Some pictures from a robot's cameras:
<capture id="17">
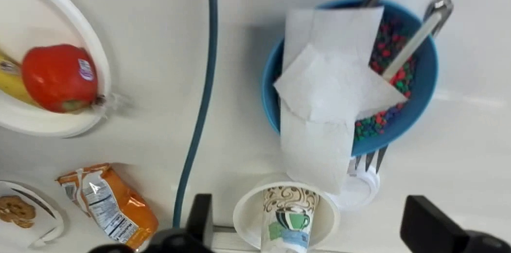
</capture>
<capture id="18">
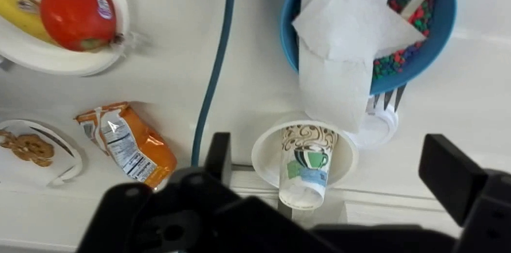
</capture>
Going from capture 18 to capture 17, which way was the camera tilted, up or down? up
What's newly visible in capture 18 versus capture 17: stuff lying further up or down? down
